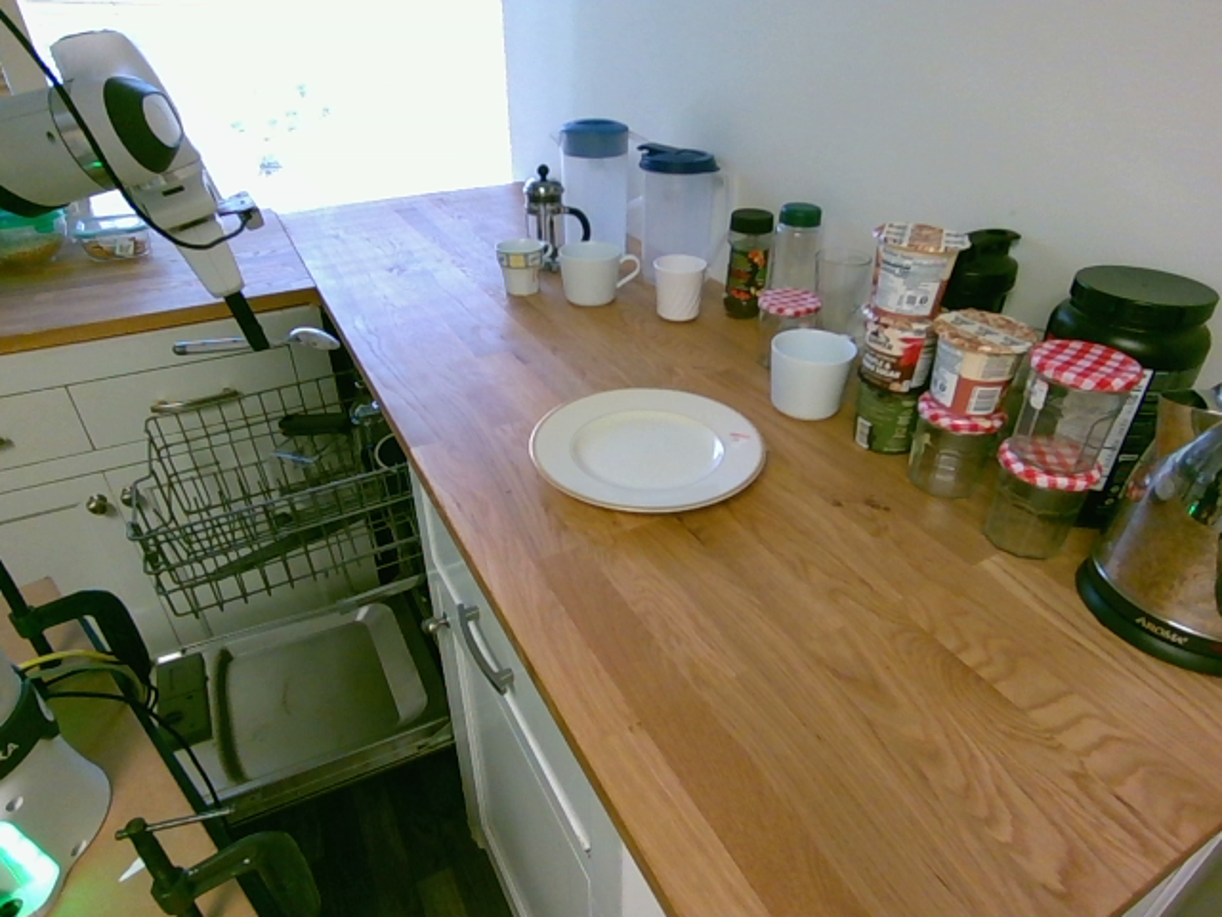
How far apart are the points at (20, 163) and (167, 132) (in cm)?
12.6
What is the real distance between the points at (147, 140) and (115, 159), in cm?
3.4
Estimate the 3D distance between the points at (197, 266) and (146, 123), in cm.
14.5
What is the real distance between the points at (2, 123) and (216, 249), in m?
0.194
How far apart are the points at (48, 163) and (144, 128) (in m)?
0.088
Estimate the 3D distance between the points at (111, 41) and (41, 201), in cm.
17.3
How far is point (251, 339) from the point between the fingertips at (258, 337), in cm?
1.5
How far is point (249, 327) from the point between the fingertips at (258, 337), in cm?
2.4
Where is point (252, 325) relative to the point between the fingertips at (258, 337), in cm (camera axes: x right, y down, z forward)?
0.3, -1.1, -2.2
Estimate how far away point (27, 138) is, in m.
0.666
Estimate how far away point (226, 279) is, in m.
0.806
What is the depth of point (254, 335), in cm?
92.9
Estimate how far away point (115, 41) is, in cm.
72.6
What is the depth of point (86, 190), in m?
0.711
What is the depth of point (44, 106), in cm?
66.8
